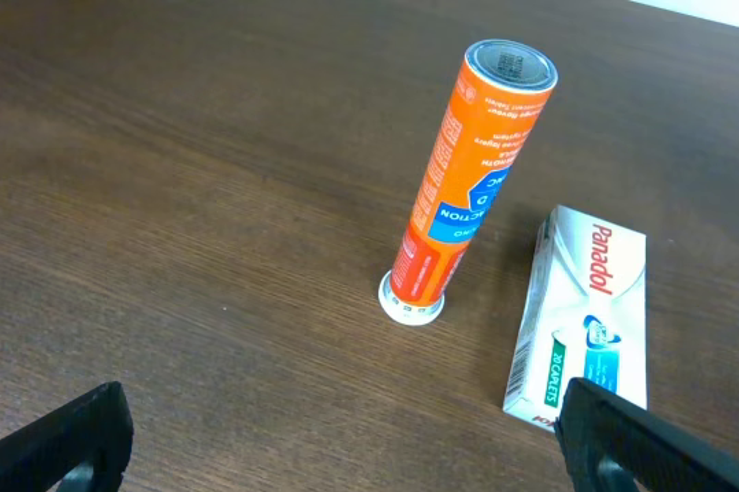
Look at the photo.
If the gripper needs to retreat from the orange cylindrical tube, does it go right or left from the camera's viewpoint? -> left
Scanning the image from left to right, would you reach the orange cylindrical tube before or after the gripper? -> after
